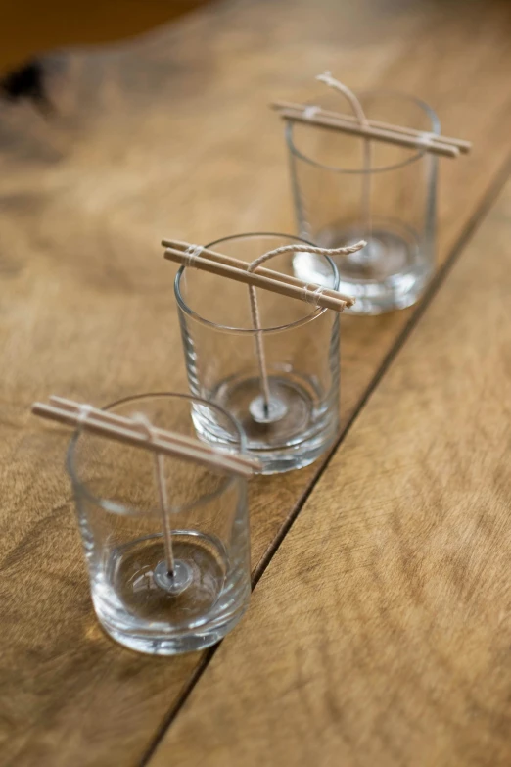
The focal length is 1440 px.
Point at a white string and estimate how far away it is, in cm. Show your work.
Pixel: (365, 154)
Endpoints: (328, 71), (367, 263)
Size in the image = sqrt((367 - 328)^2 + (263 - 71)^2) = 196 px
Actual size ≈ 10.4 cm
Depth = focal length * actual size / size in the image = 1440 * 10.4 / 196 = 76.4 cm
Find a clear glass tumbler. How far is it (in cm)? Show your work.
Pixel: (142, 527)
Endpoints: (142, 396), (179, 650)
Size in the image = sqrt((179 - 142)^2 + (650 - 396)^2) = 257 px
Actual size ≈ 11.0 cm
Depth = focal length * actual size / size in the image = 1440 * 11.0 / 257 = 61.6 cm
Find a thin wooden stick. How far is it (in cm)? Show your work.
Pixel: (143, 442)
Endpoints: (33, 407), (253, 471)
Size in the image = sqrt((253 - 33)^2 + (471 - 407)^2) = 229 px
Actual size ≈ 9.2 cm
Depth = focal length * actual size / size in the image = 1440 * 9.2 / 229 = 57.9 cm
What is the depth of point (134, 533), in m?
0.631
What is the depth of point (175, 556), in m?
0.633
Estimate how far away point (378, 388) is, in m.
0.734
